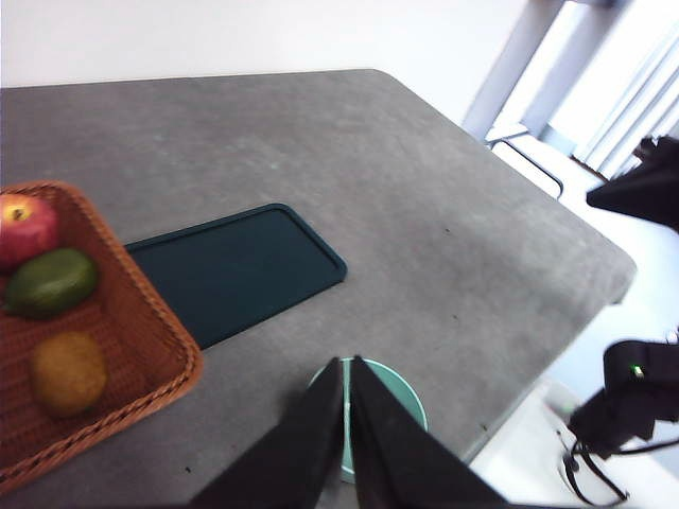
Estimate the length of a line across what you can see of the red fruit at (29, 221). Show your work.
True span: about 6.1 cm
Opposite edges: (29, 196), (29, 258)
Span in pixels = 258 - 196 = 62 px
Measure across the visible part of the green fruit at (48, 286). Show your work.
True span: about 5.5 cm
Opposite edges: (34, 257), (61, 312)
Span in pixels = sqrt((61 - 34)^2 + (312 - 257)^2) = 61 px
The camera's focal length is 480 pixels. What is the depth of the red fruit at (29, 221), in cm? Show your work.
Distance = focal length * true span / span in pixels = 480 * 6.1 / 62 = 47.2 cm
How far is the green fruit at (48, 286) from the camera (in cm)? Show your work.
Distance = focal length * true span / span in pixels = 480 * 5.5 / 61 = 43.3 cm
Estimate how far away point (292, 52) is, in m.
1.033
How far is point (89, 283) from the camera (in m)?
0.461
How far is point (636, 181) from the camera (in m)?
0.345
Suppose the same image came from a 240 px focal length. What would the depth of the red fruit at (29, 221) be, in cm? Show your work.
Distance = focal length * true span / span in pixels = 240 * 6.1 / 62 = 23.6 cm
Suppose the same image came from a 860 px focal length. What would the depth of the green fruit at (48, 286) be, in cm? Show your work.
Distance = focal length * true span / span in pixels = 860 * 5.5 / 61 = 77.5 cm
